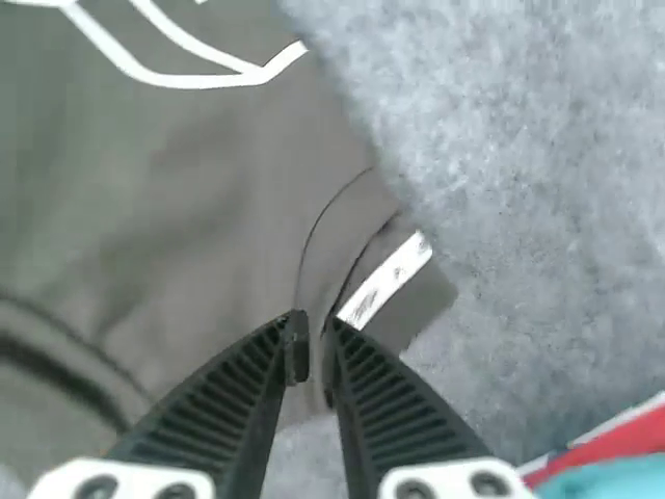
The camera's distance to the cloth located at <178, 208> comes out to 18.7 cm.
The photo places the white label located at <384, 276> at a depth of 19.1 cm.
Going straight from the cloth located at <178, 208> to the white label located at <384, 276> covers 8.7 cm.
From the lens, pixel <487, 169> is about 20.2 cm away.
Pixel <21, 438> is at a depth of 19.6 cm.
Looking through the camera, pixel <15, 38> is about 16.8 cm away.
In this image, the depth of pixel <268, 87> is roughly 18.3 cm.
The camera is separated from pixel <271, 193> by 19.1 cm.
